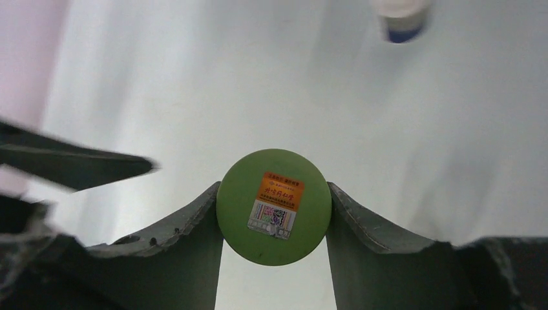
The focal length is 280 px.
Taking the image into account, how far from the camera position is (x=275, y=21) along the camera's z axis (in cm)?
36.6

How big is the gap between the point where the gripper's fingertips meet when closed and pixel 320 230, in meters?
0.044

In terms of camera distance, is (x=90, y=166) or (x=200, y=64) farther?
(x=200, y=64)

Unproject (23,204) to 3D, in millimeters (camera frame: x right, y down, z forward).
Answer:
(-179, 34, 195)

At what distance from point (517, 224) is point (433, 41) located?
0.192 m

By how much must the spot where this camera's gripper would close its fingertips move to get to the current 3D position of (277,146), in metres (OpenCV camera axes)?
(0.002, -0.030, 0.205)

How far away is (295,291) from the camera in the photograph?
33.5cm

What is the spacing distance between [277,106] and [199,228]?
28.0cm

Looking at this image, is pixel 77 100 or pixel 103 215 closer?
pixel 103 215

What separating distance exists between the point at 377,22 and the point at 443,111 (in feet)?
0.403

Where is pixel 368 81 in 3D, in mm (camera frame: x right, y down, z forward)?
(103, -83, 310)

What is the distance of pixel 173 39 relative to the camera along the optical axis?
445 mm

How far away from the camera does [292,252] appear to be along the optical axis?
11.0 cm

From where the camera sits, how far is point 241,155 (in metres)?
0.377

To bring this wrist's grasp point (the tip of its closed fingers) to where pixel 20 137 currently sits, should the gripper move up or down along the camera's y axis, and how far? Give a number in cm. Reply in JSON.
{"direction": "up", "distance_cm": 2.8}

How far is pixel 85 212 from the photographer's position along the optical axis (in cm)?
51.7

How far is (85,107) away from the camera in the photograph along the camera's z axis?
1.755ft

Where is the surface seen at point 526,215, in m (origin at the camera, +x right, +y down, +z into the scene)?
(0.224, 0.053, 0.245)

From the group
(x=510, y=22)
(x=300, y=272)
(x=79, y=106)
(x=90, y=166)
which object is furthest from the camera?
(x=79, y=106)

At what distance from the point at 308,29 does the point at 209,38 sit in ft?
0.513

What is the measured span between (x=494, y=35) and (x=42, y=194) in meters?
0.802

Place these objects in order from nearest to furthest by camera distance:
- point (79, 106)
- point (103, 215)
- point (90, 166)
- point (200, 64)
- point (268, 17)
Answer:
point (90, 166)
point (268, 17)
point (200, 64)
point (103, 215)
point (79, 106)

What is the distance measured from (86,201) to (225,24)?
0.413m

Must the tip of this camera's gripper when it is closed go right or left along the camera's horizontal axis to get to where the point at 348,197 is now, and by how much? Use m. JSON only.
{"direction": "right", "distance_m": 0.031}

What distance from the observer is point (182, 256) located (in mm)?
77

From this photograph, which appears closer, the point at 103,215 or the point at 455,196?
the point at 455,196

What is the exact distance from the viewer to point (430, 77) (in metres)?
0.284
